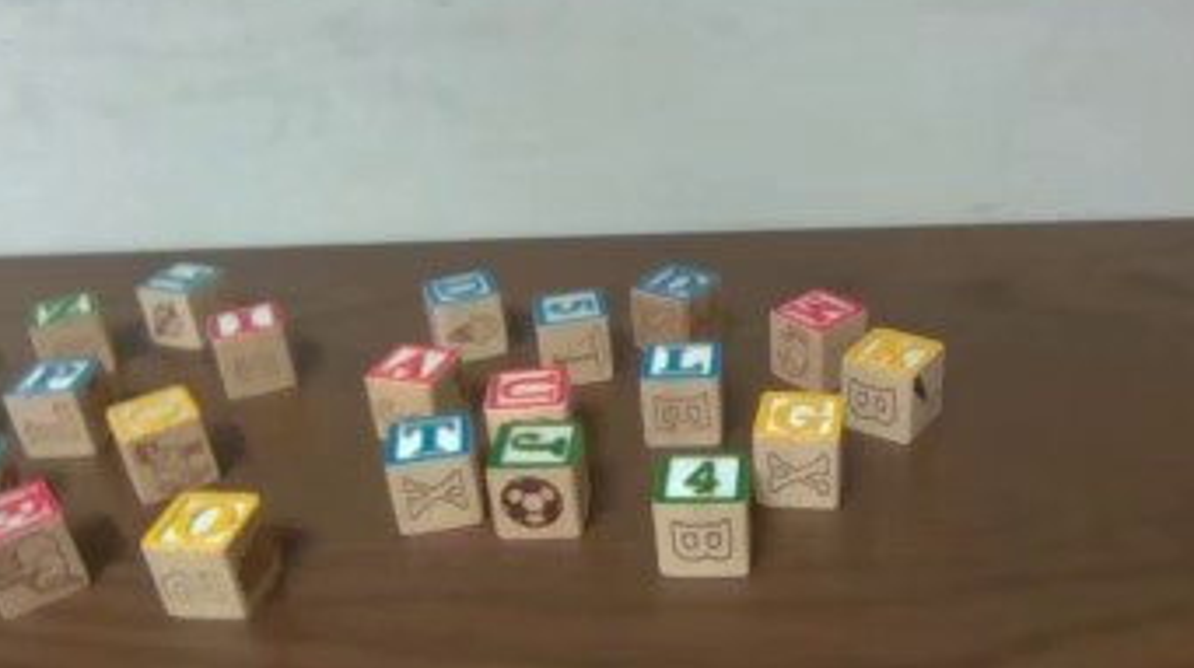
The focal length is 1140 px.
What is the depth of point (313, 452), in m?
0.455
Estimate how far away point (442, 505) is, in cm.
40.1
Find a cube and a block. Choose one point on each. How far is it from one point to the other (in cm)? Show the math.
Cube: pixel (208, 550), depth: about 35.5 cm
Block: pixel (705, 533), depth: about 36.8 cm
Gap across the image: about 15.6 cm
Depth gap = 36.8 - 35.5 = 1.3 cm
Distance = sqrt(gap across the image^2 + depth gap^2) = sqrt(15.6^2 + 1.3^2) = 15.7 cm
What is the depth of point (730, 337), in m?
0.521
